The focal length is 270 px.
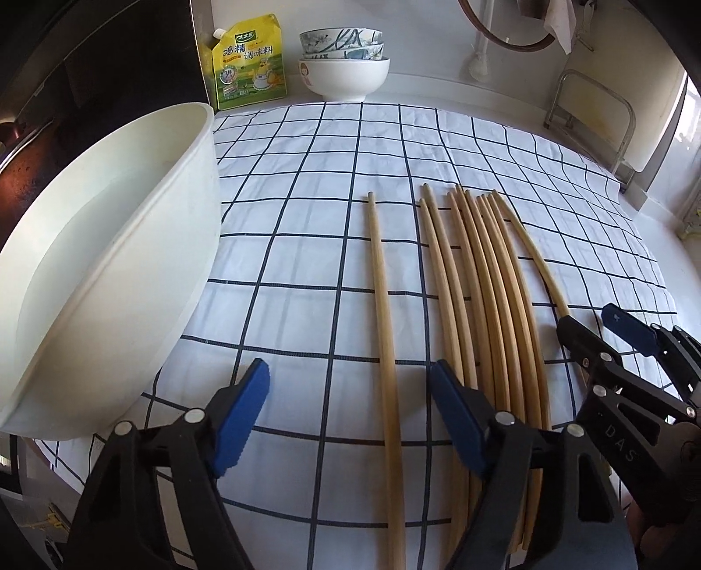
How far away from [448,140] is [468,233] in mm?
166

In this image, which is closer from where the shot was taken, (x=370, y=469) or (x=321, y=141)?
(x=370, y=469)

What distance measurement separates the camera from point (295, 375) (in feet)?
0.40

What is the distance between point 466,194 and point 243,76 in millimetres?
420

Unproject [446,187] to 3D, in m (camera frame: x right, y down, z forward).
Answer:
(0.081, -0.089, 0.202)

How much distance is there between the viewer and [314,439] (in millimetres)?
104

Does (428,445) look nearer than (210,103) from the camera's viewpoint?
Yes

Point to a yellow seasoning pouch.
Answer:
(246, 66)

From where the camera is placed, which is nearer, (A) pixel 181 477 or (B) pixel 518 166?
(A) pixel 181 477

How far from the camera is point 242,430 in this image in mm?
79

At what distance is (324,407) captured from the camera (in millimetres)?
113

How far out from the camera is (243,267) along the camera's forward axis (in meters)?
0.16

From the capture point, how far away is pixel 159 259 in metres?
0.08

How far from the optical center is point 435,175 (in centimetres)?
21.3

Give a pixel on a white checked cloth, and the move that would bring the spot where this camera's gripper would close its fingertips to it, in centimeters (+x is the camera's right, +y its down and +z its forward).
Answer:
(307, 184), offset (-3.4, -12.3, 7.1)

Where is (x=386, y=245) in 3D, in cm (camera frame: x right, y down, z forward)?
(2.3, -3.0, 16.5)

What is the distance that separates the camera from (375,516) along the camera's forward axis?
8.4 centimetres

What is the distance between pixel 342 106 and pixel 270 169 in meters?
0.15

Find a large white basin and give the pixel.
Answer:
(110,263)

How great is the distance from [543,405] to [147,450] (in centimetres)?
17.2
